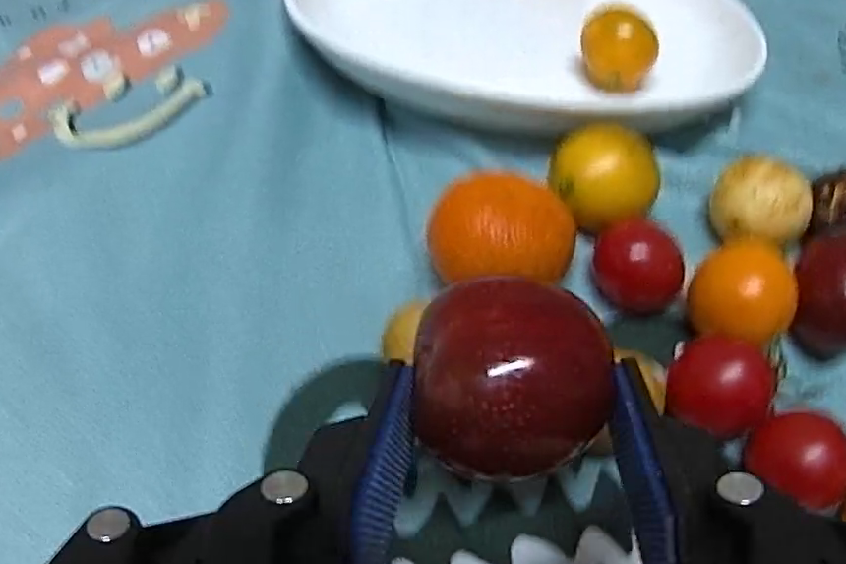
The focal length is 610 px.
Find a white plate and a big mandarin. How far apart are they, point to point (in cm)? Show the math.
White plate: at (436, 14), depth ≈ 32.6 cm
Big mandarin: at (496, 222), depth ≈ 17.2 cm
Gap in the image plane ≈ 12.2 cm
Depth gap = 32.6 − 17.2 = 15.4 cm
Straight-line distance = √(gap in the image plane² + depth gap²) = √(12.2² + 15.4²) = 19.6 cm
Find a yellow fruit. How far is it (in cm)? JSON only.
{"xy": [757, 196], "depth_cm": 20.3}
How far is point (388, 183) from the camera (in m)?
0.217
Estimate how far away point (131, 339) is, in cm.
15.2
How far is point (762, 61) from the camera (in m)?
0.269
